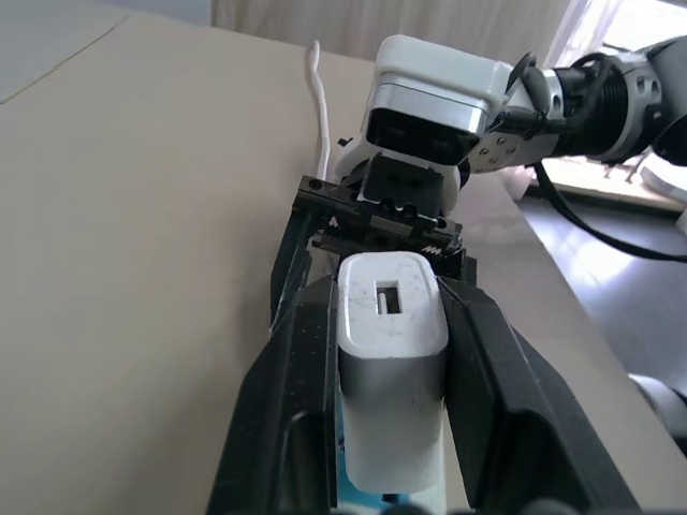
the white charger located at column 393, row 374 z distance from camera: 0.080 m
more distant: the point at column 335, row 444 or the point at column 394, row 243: the point at column 394, row 243
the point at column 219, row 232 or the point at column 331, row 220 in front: the point at column 331, row 220
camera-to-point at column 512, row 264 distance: 0.295 m
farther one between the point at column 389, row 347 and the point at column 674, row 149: the point at column 674, row 149
